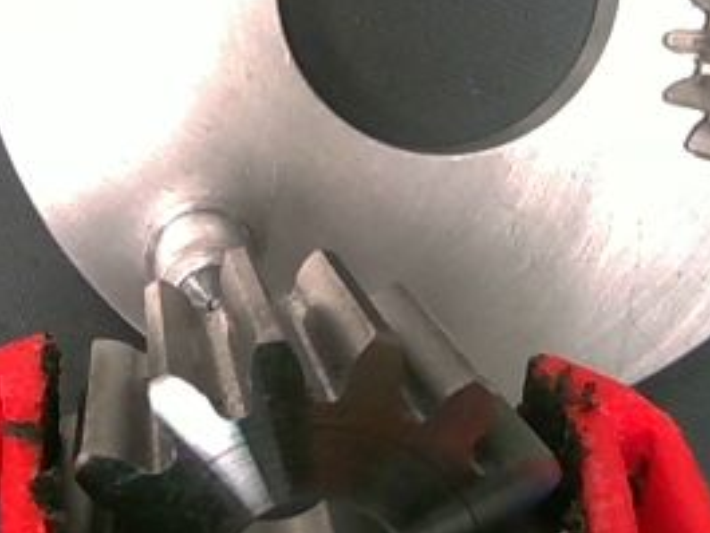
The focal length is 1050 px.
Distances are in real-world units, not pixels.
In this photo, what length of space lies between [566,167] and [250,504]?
10.5 cm

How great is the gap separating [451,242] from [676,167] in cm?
3.8

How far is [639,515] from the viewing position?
88 mm

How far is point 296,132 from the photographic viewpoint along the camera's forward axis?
0.16m

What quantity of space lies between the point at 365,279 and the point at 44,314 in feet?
0.17

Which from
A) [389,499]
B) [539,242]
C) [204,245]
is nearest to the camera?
[389,499]

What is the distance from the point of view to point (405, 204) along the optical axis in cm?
16.7

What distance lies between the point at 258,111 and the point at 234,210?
0.02 meters

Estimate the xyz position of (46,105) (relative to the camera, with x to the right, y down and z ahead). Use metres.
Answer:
(-0.047, -0.024, 0.153)

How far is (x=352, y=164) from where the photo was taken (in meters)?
0.16

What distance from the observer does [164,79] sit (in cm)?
15.5

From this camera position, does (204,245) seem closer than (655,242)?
Yes

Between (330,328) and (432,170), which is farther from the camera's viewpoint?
(432,170)

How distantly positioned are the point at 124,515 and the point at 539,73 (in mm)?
113

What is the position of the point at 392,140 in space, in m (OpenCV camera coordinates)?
(0.006, -0.020, 0.168)

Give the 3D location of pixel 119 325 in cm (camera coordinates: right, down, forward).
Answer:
(-3.8, 1.0, 16.8)

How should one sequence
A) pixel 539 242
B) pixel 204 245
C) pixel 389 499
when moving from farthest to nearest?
pixel 539 242, pixel 204 245, pixel 389 499

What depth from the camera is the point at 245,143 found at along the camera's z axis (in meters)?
0.16

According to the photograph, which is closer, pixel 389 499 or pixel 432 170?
pixel 389 499

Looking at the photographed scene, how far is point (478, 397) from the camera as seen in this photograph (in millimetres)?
88

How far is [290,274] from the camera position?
0.16 metres

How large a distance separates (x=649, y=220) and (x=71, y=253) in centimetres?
9.2

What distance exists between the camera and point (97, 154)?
0.16 meters
